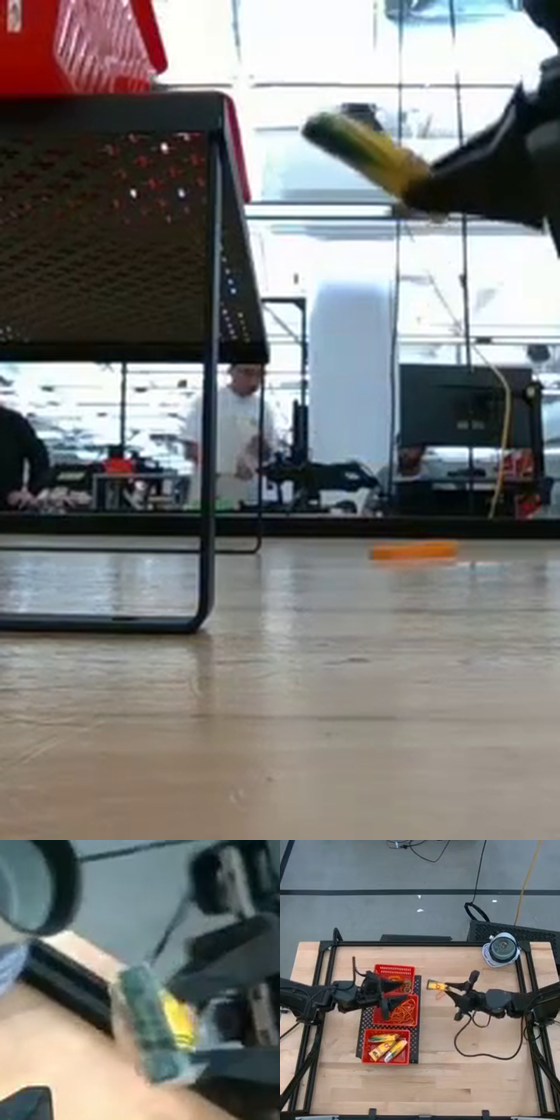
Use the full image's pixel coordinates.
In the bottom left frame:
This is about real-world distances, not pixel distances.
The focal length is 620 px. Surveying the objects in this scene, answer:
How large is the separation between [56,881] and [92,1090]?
196 millimetres

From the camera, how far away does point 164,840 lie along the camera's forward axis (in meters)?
5.021

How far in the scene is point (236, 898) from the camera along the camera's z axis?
321 millimetres

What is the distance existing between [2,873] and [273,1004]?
34.6 cm

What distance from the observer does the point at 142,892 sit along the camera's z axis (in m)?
3.859

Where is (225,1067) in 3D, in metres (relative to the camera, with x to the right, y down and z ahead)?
(0.037, 0.038, 0.267)

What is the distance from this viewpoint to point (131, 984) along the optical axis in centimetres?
24.2

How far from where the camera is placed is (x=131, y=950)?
306.6cm

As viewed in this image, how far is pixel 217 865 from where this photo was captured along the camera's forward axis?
335mm

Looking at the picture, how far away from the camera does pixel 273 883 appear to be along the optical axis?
30.8cm

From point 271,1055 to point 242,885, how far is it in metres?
0.092

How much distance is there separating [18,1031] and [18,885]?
0.453ft

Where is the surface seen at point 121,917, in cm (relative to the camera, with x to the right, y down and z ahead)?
(-9.3, -33.4, 337.1)

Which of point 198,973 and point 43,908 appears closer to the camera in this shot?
point 198,973

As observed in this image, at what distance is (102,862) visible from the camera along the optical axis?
404.7cm
